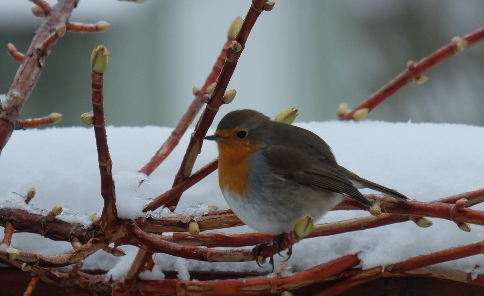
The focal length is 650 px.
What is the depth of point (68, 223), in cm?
38.5
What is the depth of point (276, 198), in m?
0.43
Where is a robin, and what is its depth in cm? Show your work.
Pixel: (280, 173)
Edge pixels: (204, 138), (406, 201)
Apparent size = sqrt((406 - 204)^2 + (201 - 138)^2) = 212 px
Actual size ≈ 14.7 cm
Distance from the camera = focal length * actual size / apparent size = 650 * 14.7 / 212 = 45.1 cm
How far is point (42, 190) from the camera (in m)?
0.46
